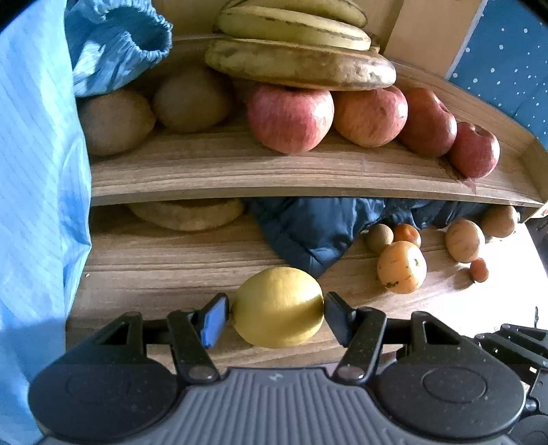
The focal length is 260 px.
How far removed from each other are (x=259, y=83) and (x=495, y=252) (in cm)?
36.3

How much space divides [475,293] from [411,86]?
0.241 meters

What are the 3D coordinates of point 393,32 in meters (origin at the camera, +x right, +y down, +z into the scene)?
(0.114, -0.201, 0.170)

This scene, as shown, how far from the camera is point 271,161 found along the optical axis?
181 mm

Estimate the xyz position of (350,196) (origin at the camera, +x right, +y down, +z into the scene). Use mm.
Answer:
(58, -31, 195)

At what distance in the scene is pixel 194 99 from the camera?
159mm

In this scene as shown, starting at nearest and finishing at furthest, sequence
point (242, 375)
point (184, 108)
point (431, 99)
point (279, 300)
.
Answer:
point (242, 375), point (279, 300), point (184, 108), point (431, 99)

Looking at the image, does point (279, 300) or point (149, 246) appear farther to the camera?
point (149, 246)

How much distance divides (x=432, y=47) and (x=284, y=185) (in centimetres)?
23.6

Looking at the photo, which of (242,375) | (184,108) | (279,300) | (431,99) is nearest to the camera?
(242,375)

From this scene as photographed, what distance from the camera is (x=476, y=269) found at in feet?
0.744

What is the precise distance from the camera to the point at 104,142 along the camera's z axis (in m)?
0.144

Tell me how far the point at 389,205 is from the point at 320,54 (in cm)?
14.4

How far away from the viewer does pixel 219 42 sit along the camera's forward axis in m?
0.136

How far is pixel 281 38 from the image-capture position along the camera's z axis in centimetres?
13.1

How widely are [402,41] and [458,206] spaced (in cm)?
19.9

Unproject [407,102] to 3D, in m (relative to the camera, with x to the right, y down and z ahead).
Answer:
(0.121, -0.124, 0.191)

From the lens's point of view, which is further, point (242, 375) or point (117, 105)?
point (117, 105)

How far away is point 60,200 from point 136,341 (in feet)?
0.416

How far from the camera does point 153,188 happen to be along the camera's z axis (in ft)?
0.510

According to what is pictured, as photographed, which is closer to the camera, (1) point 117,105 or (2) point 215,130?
(1) point 117,105

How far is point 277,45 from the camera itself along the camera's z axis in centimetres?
12.3

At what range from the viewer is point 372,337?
7.4cm
